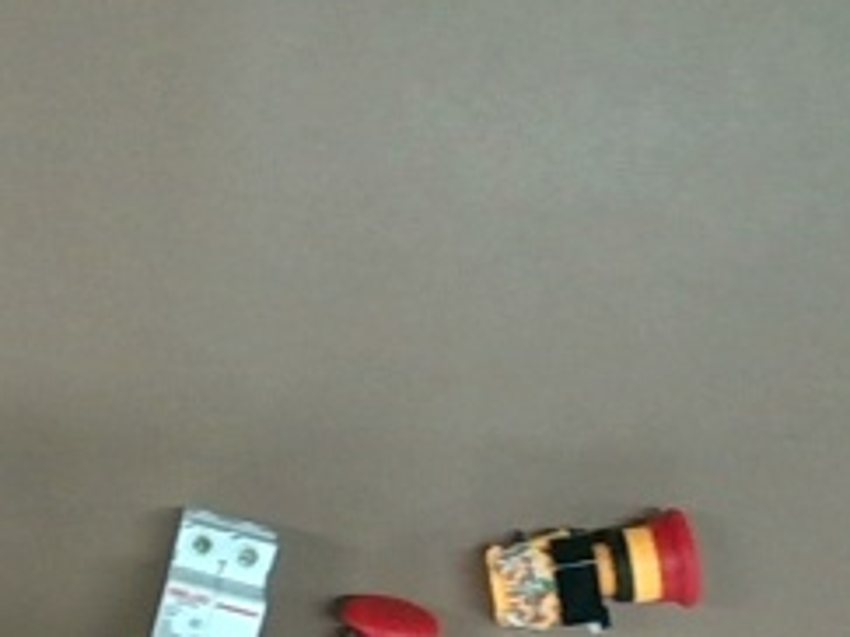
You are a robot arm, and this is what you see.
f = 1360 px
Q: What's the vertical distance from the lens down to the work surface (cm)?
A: 52.8 cm
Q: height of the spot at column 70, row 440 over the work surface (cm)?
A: 0.0 cm
